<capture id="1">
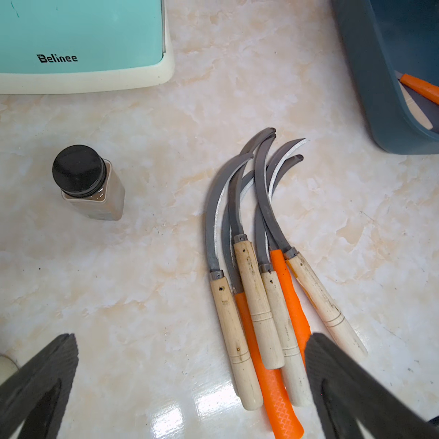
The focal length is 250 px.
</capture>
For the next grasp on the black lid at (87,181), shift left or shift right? left
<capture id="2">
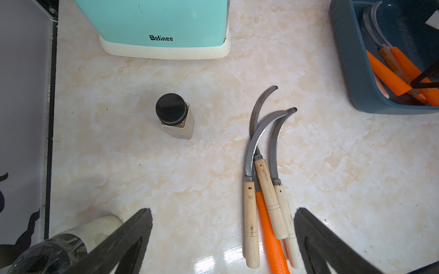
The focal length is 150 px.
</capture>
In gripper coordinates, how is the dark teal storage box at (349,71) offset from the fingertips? right by 0.294m, up by 0.044m and forward by 0.308m
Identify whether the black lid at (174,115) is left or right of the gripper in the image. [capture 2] left
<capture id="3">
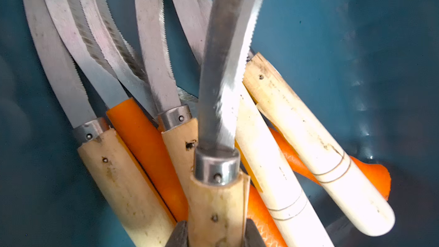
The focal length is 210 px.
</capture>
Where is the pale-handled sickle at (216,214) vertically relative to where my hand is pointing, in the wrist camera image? up by 0.034m
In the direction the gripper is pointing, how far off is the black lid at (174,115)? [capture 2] approximately 0.138m
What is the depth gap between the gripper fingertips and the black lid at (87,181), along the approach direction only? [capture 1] approximately 0.134m
